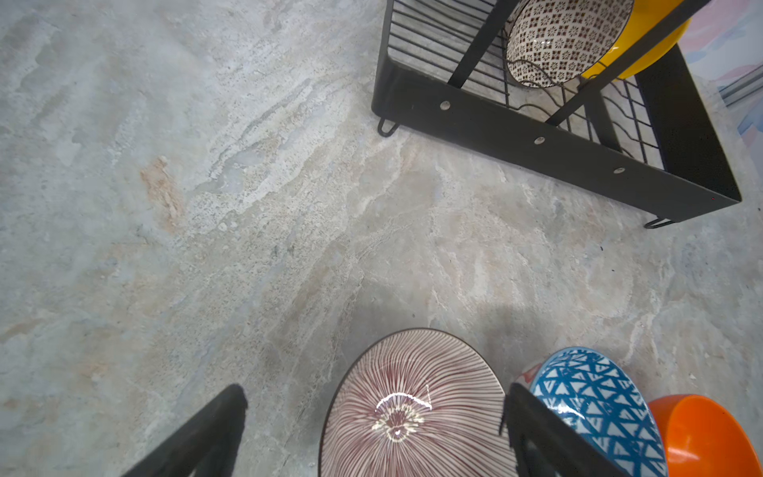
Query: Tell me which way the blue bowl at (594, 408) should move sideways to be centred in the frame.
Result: left
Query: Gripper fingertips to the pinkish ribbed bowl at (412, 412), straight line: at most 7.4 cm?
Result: No.
